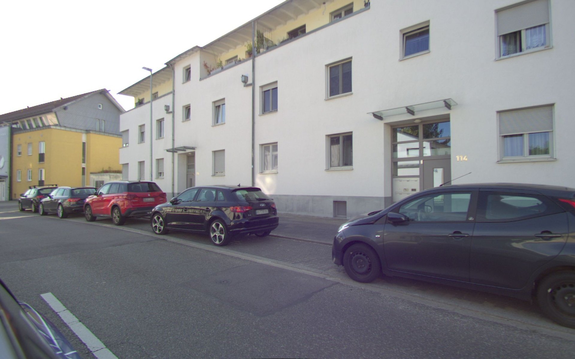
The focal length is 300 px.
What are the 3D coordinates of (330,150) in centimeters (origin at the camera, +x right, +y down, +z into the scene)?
(189, -108, 1179)

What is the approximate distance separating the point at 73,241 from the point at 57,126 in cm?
3155

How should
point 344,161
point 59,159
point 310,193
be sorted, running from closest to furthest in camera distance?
point 344,161, point 310,193, point 59,159

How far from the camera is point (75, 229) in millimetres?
9793

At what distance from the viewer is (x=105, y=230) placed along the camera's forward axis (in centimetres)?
943

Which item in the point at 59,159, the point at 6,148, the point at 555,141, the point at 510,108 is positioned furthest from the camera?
the point at 6,148

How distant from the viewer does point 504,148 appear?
8105mm

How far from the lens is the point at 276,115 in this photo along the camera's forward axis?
1350cm

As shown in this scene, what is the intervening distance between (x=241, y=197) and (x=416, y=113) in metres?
6.24

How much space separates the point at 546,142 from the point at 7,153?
46287mm

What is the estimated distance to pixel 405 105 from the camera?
9.61 m

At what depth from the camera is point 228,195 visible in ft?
27.9

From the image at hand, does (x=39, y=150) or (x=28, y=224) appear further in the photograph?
(x=39, y=150)

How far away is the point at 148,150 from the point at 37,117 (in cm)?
2113

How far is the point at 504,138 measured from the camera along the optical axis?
8143 millimetres

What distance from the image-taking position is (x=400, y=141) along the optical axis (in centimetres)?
1033

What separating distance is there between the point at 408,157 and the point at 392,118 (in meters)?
1.42

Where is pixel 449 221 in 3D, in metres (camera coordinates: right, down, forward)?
(2.09, 0.52, 3.74)

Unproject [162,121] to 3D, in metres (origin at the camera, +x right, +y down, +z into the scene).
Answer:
(-8.52, -3.94, 21.09)

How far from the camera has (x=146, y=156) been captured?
2221 centimetres

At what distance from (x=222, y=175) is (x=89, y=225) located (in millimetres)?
6678

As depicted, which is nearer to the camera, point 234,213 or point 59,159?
point 234,213

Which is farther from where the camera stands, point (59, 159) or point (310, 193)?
point (59, 159)
